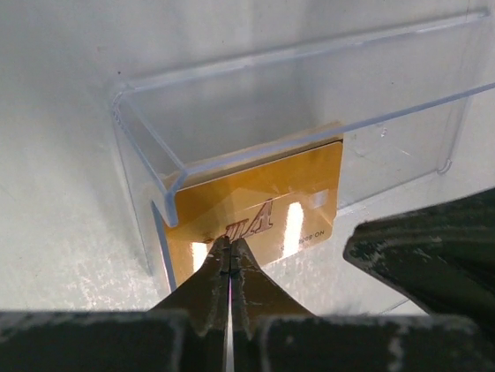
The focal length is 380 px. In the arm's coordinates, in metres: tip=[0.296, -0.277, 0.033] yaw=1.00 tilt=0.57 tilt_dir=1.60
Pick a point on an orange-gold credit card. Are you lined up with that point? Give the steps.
Orange-gold credit card: at (267, 205)
Going straight down, the gripper lands at: (206, 215)
Error right in the image ≈ 0.019 m
Error up in the image ≈ 0.010 m
Image right, in the arm's axes = (cos(yaw), sin(yaw)) = (cos(1.00), sin(1.00)) = (0.540, 0.841)
Image up, in the arm's axes = (-sin(yaw), cos(yaw)) = (-0.841, 0.540)
Move = error right × image right + error up × image up = 0.019 × (0.540, 0.841) + 0.010 × (-0.841, 0.540) = (0.002, 0.021) m
Goal = tip + move = (0.296, -0.277) + (0.002, 0.021) = (0.298, -0.256) m
Length of the move = √(0.002² + 0.021²) = 0.021 m
Lined up (within 0.02 m)? 0.021 ≥ 0.02, so no
